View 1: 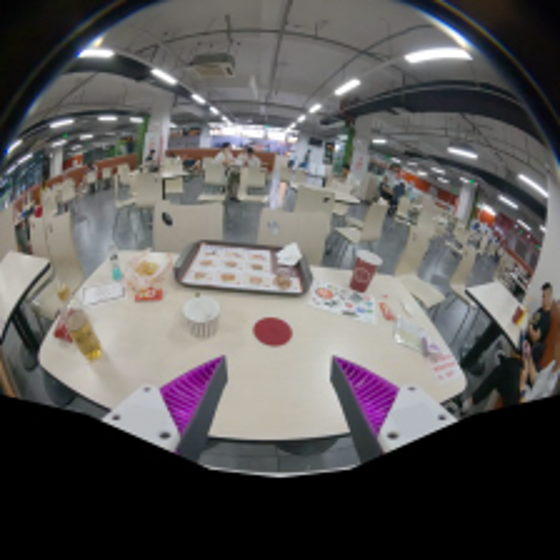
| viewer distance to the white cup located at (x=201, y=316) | 45.2 centimetres |
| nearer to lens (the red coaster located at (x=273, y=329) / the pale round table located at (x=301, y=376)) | The pale round table |
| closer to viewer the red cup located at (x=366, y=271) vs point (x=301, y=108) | The red cup located at (x=366, y=271) |
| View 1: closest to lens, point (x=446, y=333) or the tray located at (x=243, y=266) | The tray located at (x=243, y=266) |
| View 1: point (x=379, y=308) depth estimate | 64.7 centimetres |
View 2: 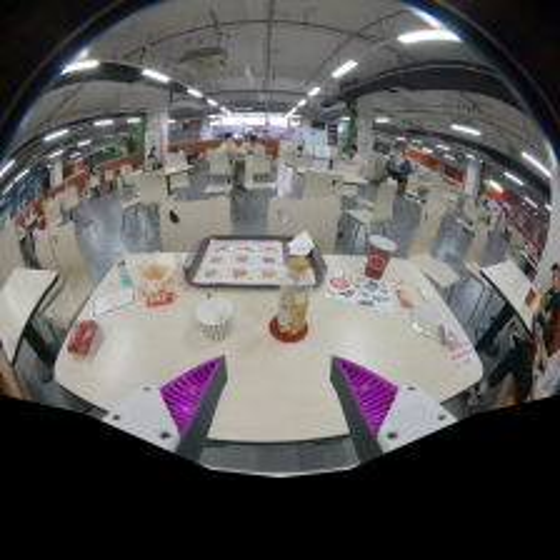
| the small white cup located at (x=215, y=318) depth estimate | 45.5 centimetres |
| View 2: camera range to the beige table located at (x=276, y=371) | 40.1 centimetres |
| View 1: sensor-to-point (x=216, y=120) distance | 591.2 centimetres |
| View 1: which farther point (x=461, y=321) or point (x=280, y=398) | Point (x=461, y=321) |
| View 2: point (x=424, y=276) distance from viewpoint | 71.9 centimetres |
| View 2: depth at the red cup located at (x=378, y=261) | 62.7 centimetres |
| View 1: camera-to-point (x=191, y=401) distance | 8.8 centimetres |
